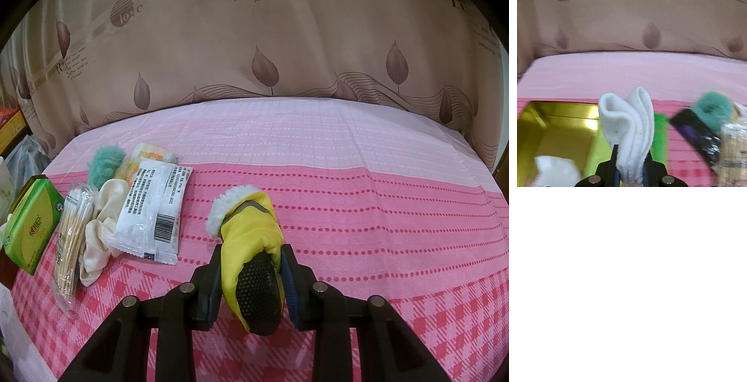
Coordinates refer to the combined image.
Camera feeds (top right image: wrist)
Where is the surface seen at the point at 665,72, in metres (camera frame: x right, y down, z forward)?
(0.088, -0.054, 0.396)

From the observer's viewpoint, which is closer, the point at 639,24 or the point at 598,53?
the point at 639,24

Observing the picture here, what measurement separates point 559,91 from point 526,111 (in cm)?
11.3

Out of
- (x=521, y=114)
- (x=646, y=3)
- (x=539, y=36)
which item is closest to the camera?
(x=521, y=114)

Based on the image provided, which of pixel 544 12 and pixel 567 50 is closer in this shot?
pixel 544 12

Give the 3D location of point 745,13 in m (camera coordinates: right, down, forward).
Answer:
(0.335, -0.247, 0.323)

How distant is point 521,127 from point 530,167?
8.3 centimetres

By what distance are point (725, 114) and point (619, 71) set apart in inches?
10.97

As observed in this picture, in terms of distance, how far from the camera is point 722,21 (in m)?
0.368

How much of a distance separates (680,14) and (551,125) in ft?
1.407

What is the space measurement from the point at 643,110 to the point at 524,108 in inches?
10.51

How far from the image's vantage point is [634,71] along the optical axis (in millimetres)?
404

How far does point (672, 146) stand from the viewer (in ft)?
0.811

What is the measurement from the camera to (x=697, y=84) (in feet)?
1.187

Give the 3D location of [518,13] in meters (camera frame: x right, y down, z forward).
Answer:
(-0.383, -0.284, 0.371)

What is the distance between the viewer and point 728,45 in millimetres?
419

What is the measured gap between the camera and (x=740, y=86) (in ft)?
1.153

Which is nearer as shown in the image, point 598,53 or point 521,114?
point 521,114

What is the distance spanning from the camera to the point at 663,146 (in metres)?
0.184

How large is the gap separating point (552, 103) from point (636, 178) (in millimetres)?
241

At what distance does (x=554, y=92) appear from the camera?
0.366 metres

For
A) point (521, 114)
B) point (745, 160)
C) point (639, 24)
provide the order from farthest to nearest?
point (639, 24)
point (521, 114)
point (745, 160)

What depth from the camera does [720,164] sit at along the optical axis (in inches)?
7.65
